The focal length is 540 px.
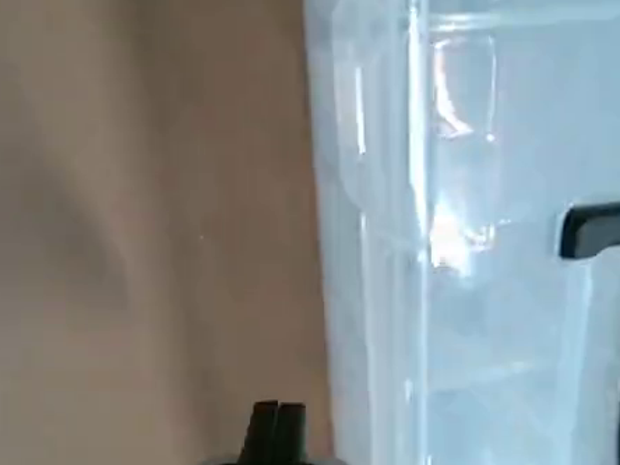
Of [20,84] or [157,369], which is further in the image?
[157,369]

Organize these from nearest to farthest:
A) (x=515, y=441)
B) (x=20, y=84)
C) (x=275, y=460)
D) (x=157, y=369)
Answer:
1. (x=275, y=460)
2. (x=20, y=84)
3. (x=515, y=441)
4. (x=157, y=369)

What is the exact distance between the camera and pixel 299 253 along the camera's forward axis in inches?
10.06

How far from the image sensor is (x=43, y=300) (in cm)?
23.7

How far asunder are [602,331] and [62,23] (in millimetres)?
221

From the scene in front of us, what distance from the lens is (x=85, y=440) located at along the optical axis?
0.26m

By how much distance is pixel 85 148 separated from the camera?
0.22m

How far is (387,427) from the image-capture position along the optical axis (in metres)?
0.25

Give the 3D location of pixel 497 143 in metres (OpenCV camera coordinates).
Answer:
(0.080, -0.038, 0.228)

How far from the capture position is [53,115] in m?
0.21

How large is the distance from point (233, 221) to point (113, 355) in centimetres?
8.6

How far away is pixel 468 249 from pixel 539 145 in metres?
0.05

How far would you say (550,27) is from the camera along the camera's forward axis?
0.21 m

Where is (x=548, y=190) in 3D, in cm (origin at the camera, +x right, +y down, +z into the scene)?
(10.2, -1.8, 23.0)

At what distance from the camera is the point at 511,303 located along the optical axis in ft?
0.78

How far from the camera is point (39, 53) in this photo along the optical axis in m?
0.21

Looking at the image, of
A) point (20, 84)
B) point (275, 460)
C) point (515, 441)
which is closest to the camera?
point (275, 460)

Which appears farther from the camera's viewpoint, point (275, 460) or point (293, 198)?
point (293, 198)

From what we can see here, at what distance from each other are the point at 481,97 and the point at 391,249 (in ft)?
0.24

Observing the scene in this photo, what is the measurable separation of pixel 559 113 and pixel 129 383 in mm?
229

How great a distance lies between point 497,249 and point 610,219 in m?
0.09

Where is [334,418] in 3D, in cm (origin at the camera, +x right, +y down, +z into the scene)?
(1.3, 9.9, 28.7)

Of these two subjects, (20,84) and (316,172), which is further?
(316,172)
